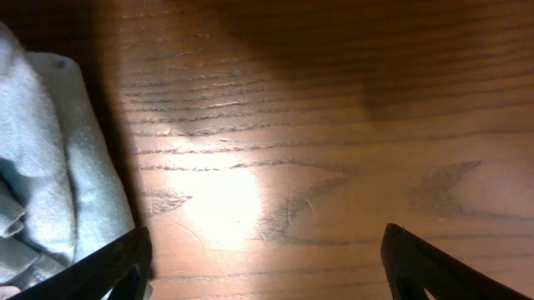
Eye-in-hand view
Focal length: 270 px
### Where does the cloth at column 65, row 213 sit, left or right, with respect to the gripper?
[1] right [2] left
2

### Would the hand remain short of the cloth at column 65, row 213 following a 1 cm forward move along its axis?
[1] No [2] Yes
2

